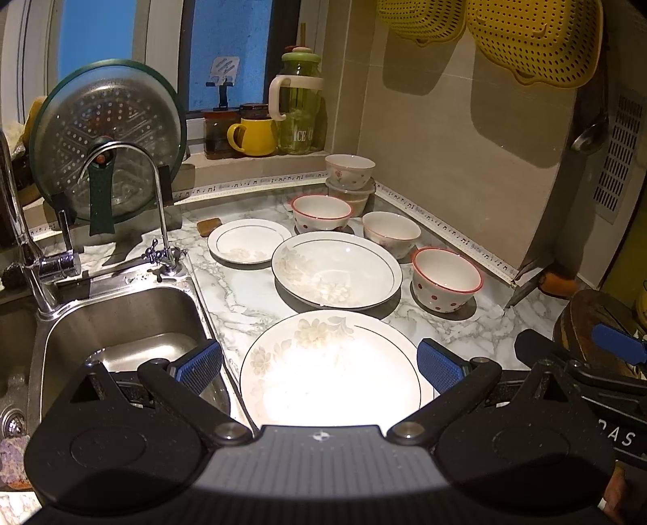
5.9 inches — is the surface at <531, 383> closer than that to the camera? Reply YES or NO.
YES

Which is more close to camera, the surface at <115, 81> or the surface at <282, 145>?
the surface at <115, 81>

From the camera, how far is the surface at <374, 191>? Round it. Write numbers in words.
twenty-seven inches

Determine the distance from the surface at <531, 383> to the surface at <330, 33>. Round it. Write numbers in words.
thirty-one inches

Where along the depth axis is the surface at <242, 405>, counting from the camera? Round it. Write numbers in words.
twelve inches

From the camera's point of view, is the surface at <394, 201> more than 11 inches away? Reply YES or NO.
YES

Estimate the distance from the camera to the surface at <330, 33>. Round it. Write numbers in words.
twenty-three inches

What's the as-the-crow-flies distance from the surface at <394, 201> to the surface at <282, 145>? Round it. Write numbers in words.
eleven inches

